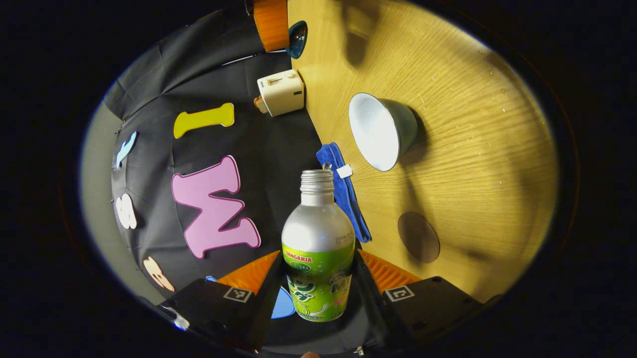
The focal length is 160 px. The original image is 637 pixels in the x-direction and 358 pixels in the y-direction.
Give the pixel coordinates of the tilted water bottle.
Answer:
(318, 248)

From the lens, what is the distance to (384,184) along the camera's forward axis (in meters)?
0.250

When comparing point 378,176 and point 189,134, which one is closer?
point 378,176

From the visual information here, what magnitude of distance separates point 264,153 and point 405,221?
1.659 ft

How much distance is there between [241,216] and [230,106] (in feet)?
1.759

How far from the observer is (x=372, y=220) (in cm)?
36.0

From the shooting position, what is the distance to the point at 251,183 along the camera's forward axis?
51.0cm

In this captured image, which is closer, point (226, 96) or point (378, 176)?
point (378, 176)

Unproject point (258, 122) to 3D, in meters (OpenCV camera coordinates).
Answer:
(-0.242, -0.281, 0.579)

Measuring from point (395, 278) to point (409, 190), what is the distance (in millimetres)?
142

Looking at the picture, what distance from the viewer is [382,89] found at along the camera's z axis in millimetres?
147

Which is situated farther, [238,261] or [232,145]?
[232,145]

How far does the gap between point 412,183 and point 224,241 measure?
1.807 ft

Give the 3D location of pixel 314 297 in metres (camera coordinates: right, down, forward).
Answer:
(-0.003, 0.110, 0.101)

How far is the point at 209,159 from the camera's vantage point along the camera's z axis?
0.491m

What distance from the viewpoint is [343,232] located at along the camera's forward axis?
0.354 feet

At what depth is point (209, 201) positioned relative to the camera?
452 millimetres

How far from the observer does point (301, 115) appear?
62.7cm
